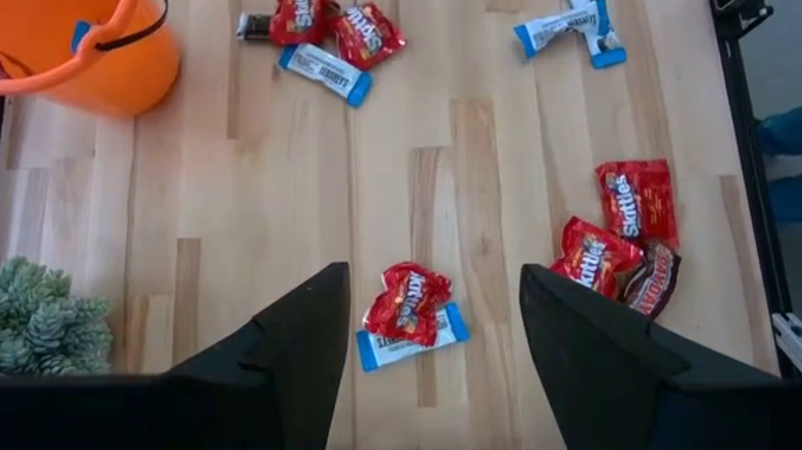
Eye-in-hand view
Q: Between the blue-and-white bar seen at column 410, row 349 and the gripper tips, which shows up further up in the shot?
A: In the shot, the gripper tips appear further up.
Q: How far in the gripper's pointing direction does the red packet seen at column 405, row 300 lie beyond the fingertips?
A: 9.2 inches.
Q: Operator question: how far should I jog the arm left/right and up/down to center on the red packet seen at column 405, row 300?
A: Move 0.1 inches left and 6.0 inches down.
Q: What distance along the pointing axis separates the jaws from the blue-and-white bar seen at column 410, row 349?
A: About 8.9 inches, forward only.
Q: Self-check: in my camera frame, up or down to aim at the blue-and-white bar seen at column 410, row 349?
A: Camera frame says down.
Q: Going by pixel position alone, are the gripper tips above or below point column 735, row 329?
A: The gripper tips appear above point column 735, row 329 in the photo.
